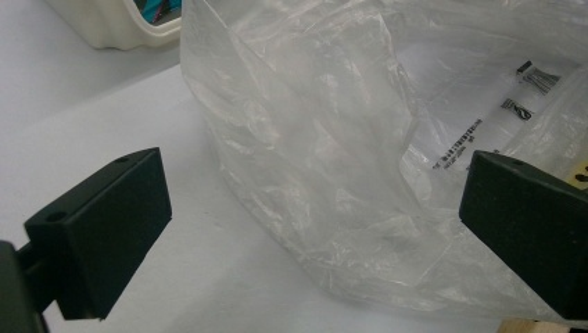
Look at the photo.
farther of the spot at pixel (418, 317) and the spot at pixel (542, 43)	The spot at pixel (542, 43)
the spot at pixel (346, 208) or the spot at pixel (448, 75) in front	The spot at pixel (346, 208)
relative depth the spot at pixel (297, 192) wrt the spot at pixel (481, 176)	2.9 in
